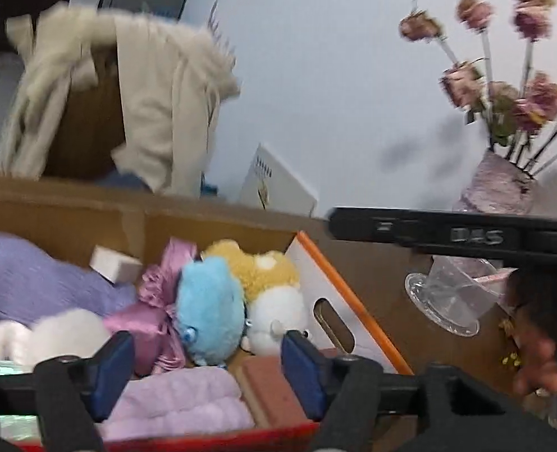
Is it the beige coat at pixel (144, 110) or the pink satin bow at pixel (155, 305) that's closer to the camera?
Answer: the pink satin bow
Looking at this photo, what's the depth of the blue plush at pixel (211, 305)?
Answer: 0.311 meters
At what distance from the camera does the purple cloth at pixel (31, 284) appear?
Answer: 0.267 meters
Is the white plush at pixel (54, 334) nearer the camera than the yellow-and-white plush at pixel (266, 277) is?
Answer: yes
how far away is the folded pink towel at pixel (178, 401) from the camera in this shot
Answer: 0.237 meters
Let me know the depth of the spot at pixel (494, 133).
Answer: 0.658 meters
